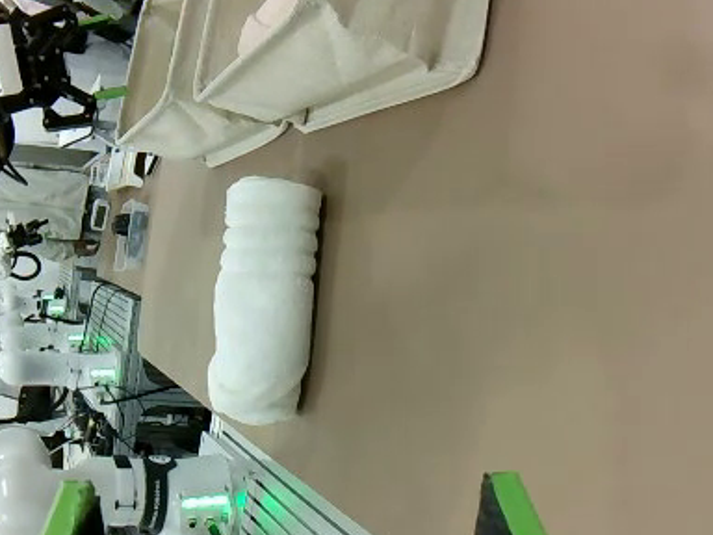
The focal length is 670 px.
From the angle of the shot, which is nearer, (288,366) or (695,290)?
(695,290)

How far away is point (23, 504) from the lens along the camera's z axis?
83.2cm

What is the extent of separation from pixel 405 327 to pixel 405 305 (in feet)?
0.05

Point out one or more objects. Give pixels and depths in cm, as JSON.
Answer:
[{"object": "white towel", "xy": [264, 296], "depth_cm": 54.8}]

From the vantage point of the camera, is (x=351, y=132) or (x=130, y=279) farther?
(x=130, y=279)

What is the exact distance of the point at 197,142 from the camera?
0.78 metres

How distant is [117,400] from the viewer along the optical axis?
1989mm

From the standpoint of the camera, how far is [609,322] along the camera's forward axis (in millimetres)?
316

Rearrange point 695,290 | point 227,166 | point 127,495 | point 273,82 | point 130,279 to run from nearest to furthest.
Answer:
point 695,290, point 273,82, point 227,166, point 127,495, point 130,279

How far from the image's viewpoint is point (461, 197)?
433 mm

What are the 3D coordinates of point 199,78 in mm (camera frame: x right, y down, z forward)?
(-146, -181, 615)

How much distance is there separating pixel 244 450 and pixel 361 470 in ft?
1.95

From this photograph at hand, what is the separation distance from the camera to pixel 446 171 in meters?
0.45

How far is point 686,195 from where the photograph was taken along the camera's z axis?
289 millimetres

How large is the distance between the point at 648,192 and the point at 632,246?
0.090ft

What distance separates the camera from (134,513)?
973 millimetres

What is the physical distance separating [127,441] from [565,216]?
191.7 cm

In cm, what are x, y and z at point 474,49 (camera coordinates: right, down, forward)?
(7.9, -14.5, 43.0)
